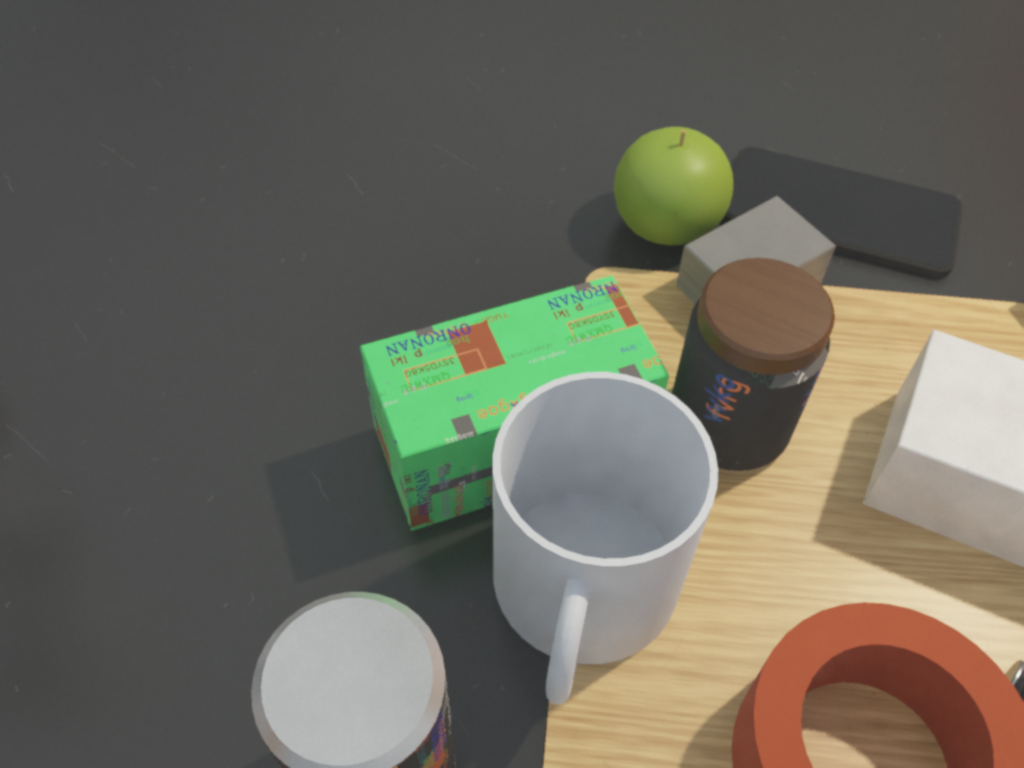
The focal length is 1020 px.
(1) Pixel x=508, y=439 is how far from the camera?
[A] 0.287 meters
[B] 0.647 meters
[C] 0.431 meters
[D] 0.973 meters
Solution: [C]
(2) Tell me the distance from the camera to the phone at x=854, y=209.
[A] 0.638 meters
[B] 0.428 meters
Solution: [A]
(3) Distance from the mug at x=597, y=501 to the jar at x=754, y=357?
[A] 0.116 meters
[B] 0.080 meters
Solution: [A]
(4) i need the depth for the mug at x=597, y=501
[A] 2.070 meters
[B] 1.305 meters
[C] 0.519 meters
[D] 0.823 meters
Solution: [C]
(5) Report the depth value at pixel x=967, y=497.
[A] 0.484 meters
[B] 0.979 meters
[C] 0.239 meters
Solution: [A]
